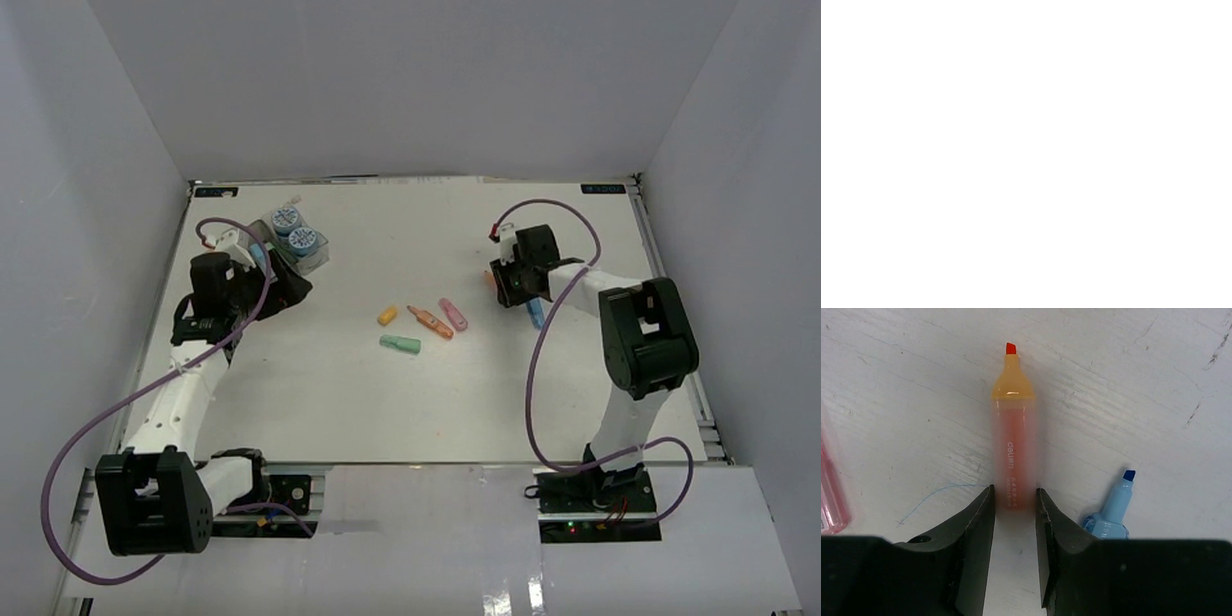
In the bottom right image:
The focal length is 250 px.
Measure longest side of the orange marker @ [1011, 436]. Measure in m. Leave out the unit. 0.086
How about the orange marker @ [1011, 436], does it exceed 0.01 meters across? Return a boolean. True
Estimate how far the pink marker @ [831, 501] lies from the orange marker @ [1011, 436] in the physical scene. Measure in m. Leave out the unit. 0.112
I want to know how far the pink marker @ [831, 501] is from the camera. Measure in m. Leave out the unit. 0.144
